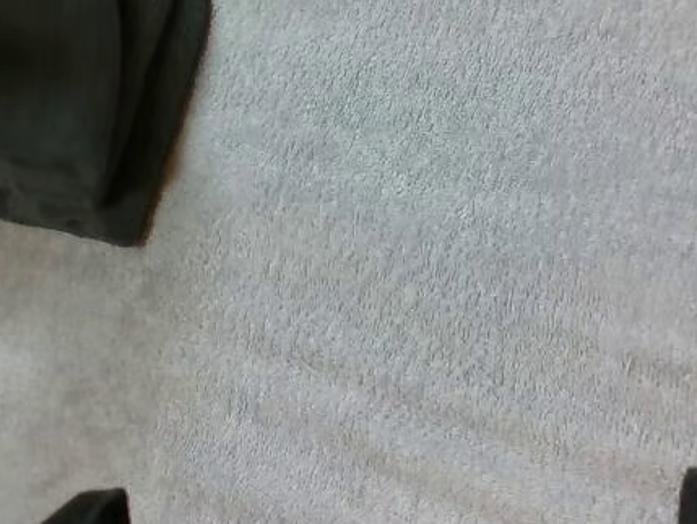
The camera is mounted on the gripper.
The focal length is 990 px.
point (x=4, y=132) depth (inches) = 18.7
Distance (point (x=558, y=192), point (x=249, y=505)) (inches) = 7.7
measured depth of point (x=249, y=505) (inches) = 17.7
